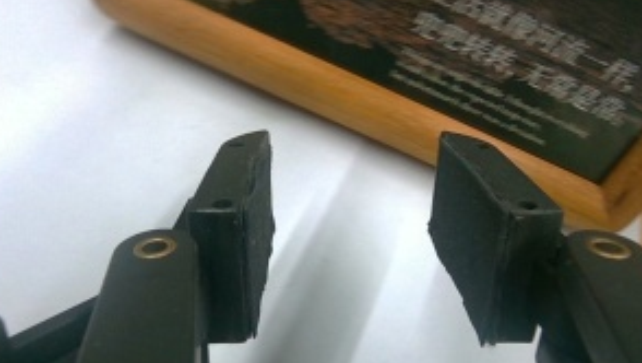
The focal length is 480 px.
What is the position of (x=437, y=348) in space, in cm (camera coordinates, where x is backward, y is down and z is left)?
(-12.2, 4.4, -3.0)

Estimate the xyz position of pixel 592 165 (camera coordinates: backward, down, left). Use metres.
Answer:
(-0.140, -0.005, -0.081)

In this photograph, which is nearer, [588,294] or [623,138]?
[588,294]

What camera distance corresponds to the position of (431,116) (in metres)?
0.141

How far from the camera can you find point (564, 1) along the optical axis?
0.122m

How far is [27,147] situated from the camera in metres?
0.126

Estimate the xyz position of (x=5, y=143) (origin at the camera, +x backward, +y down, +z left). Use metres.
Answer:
(-0.125, -0.010, 0.083)

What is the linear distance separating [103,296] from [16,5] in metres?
0.130

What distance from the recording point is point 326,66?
141 millimetres

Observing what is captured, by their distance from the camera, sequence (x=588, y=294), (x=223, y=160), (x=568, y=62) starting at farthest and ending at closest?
1. (x=568, y=62)
2. (x=223, y=160)
3. (x=588, y=294)

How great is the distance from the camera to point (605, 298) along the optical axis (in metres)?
0.062

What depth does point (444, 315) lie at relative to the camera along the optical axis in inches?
5.01

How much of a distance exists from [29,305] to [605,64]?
0.155 metres

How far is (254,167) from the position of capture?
0.092 meters

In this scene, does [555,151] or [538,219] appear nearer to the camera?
[538,219]

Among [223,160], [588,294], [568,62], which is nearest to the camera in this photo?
[588,294]

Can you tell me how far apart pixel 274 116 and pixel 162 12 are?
0.044 m

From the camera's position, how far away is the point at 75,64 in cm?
14.3

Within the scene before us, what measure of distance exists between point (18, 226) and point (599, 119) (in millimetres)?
156

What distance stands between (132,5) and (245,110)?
4.5 centimetres

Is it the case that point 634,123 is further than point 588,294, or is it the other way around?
point 634,123

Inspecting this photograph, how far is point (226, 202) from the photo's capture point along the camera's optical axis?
7.9 cm

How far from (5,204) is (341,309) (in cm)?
8.8
